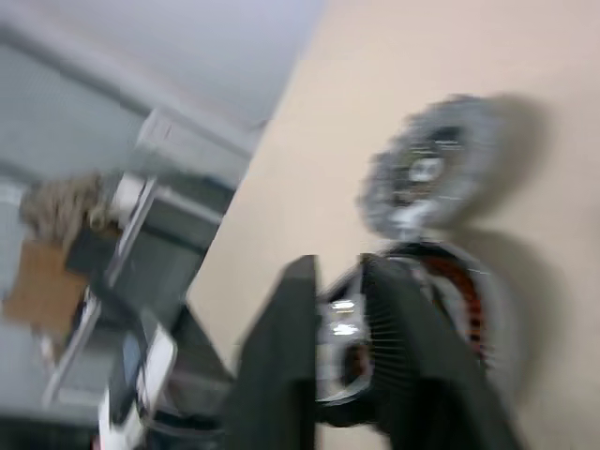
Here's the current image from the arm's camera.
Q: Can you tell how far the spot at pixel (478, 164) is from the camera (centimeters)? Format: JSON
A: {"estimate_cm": 18.1}
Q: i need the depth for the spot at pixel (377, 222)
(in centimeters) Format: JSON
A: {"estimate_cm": 22.7}
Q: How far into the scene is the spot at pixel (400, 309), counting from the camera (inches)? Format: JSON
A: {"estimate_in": 2.9}
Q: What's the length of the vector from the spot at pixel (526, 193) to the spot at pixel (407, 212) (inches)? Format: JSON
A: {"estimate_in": 2.3}
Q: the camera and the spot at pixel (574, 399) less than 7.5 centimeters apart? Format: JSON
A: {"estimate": false}
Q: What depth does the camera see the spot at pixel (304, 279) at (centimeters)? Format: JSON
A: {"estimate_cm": 8.3}
